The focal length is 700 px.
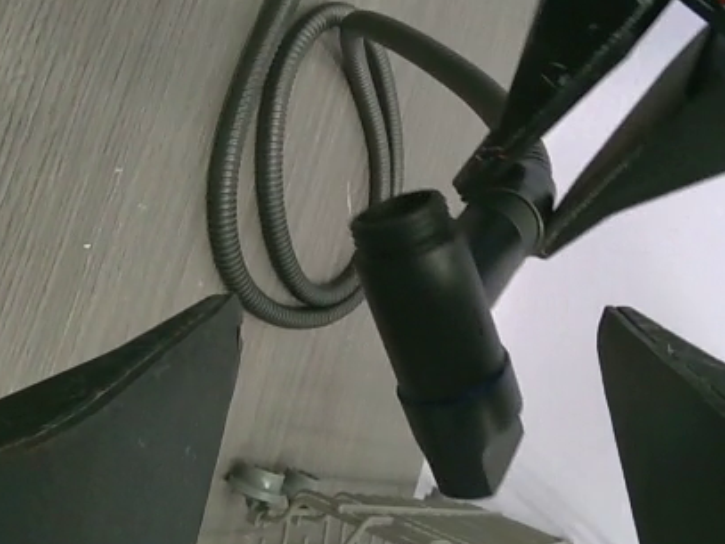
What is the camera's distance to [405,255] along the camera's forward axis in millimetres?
130

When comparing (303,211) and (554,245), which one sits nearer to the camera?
(554,245)

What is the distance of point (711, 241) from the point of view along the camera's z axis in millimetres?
695

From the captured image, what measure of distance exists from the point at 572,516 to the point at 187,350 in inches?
26.86

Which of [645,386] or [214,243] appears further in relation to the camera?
[214,243]

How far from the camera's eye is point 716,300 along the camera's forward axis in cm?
68.3

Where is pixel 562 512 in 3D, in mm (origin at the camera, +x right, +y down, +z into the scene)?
(206, 247, 716)

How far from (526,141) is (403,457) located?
0.575 meters

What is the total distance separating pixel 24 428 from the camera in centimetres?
8.0

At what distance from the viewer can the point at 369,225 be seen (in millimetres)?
133

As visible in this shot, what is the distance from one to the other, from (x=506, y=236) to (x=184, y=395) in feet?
0.288

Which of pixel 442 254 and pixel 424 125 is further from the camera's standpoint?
pixel 424 125

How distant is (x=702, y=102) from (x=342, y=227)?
35.7 centimetres

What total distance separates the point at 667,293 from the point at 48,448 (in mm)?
720

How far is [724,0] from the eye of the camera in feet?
0.402

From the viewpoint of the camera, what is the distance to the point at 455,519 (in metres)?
0.636

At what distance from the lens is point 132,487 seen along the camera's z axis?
99 mm

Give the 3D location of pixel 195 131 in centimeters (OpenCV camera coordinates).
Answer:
(-7.9, -6.8, 33.8)

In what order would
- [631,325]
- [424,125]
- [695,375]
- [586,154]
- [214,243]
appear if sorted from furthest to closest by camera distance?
1. [586,154]
2. [424,125]
3. [214,243]
4. [631,325]
5. [695,375]

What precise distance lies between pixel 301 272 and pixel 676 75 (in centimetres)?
30.0

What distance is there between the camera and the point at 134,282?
1.089ft

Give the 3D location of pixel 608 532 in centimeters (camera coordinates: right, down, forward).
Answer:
(24.7, 26.0, 69.3)

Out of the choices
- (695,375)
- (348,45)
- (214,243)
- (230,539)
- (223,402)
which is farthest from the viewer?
(230,539)
